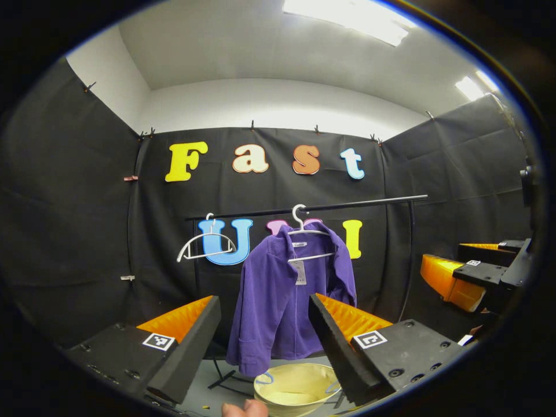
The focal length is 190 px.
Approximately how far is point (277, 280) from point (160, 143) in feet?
4.253

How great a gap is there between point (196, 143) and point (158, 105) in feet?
3.674

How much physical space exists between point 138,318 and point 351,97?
3028 mm

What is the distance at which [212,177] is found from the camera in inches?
43.33

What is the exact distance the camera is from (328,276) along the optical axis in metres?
0.605

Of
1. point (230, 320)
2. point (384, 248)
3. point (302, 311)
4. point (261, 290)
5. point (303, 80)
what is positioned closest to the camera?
point (261, 290)

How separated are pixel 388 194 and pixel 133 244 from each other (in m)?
1.843

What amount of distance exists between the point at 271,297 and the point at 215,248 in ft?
2.027

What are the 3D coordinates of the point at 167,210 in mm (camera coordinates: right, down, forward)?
(-685, 12, 1005)

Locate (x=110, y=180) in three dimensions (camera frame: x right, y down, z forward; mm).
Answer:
(-975, -198, 744)

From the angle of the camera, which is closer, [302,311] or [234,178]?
[302,311]

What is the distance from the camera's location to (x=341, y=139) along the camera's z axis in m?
1.351

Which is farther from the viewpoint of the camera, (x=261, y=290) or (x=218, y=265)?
(x=218, y=265)

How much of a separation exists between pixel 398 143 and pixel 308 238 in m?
1.246

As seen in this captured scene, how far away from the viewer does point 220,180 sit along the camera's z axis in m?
1.108

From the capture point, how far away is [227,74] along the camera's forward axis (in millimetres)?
1576

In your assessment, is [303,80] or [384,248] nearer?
[384,248]

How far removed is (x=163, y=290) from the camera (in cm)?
90.5

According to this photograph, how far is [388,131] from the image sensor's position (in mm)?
1630

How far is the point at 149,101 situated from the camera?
141.1 cm

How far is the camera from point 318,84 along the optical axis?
1.652 m

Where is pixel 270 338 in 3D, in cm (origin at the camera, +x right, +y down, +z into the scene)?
(-1.7, 53.6, 51.6)

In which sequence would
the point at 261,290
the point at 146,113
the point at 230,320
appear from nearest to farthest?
the point at 261,290 → the point at 230,320 → the point at 146,113
